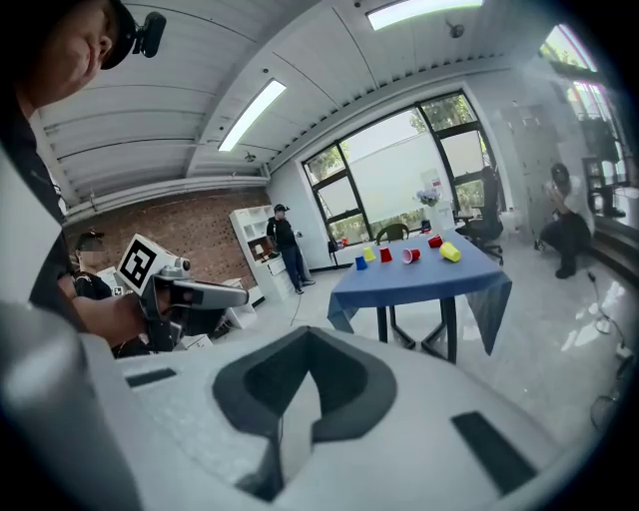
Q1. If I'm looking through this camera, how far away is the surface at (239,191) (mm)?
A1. That's 3037 millimeters.

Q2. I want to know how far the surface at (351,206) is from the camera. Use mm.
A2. 3031 millimeters.

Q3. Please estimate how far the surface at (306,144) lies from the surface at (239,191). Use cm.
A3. 174.6 centimeters or so.

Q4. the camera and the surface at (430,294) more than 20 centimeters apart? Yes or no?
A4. Yes

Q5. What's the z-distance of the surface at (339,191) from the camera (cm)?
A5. 305.2 centimeters.

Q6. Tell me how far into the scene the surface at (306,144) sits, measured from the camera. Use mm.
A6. The surface at (306,144) sits about 2617 millimeters away.

